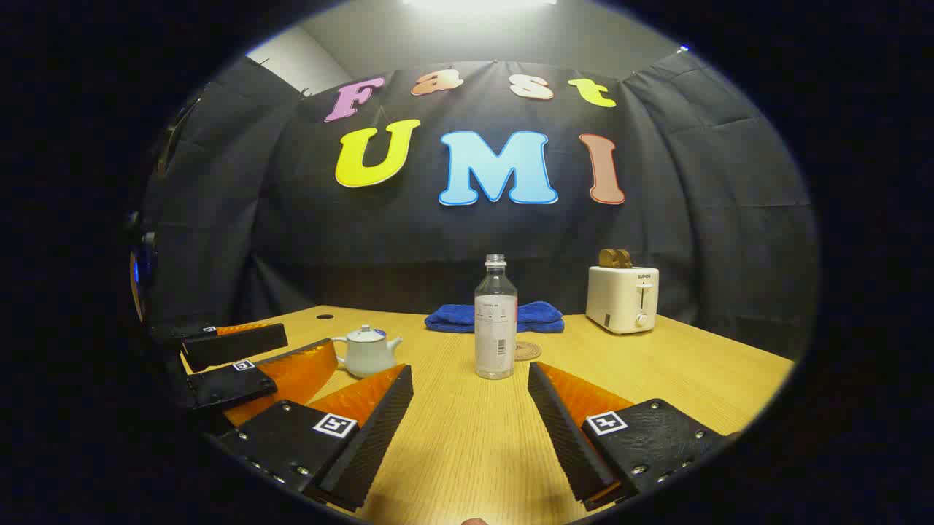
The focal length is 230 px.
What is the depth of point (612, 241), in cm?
62.7
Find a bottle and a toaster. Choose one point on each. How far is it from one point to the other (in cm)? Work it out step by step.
Bottle: at (494, 294), depth ≈ 28.8 cm
Toaster: at (621, 286), depth ≈ 40.8 cm
Gap in the image plane ≈ 28.6 cm
Depth gap = 40.8 - 28.8 = 12.0 cm
Straight-line distance = √(gap in the image plane² + depth gap²) = √(28.6² + 12.0²) = 31.0 cm
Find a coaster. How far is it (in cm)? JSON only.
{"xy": [527, 348], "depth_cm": 39.3}
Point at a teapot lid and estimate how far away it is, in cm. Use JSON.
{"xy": [368, 334], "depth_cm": 28.2}
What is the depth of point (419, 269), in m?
0.66
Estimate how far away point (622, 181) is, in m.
0.62
